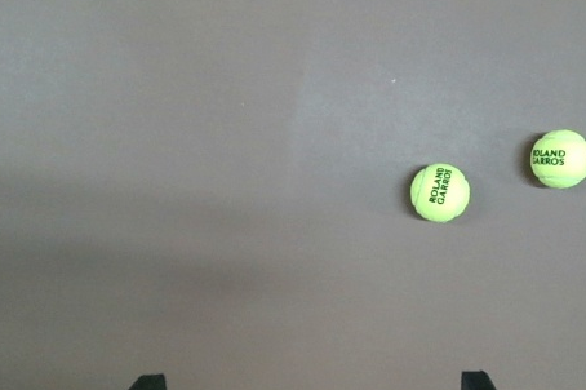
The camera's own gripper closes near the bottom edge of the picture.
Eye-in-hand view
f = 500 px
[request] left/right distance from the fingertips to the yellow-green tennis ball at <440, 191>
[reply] 11.9 centimeters to the right
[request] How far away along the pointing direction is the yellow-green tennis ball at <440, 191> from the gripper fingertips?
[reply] 40.2 centimeters
